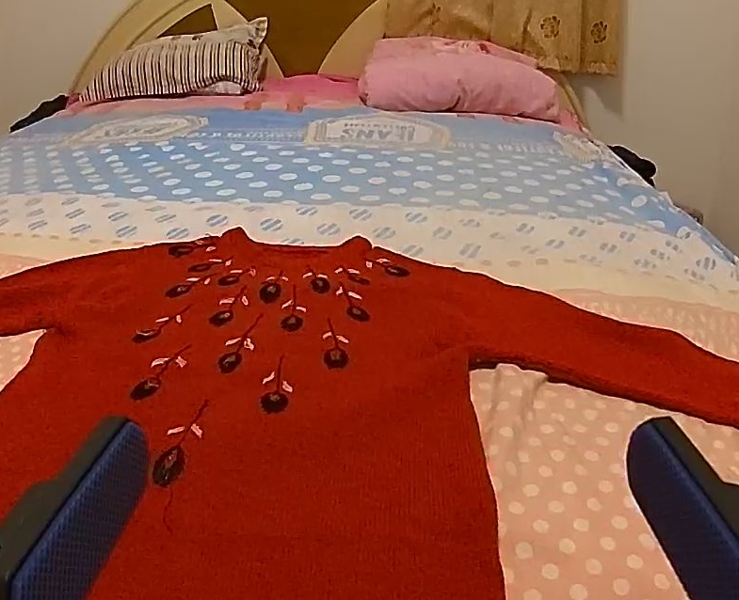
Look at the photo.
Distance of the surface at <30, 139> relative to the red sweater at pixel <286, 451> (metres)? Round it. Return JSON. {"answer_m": 1.28}
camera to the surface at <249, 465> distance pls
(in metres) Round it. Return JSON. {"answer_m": 0.34}
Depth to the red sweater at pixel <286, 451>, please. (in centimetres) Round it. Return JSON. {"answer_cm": 35}
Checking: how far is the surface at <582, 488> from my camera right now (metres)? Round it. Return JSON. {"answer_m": 0.33}
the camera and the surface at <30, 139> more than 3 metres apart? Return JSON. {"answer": false}
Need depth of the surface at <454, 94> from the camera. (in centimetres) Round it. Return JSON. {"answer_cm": 147}
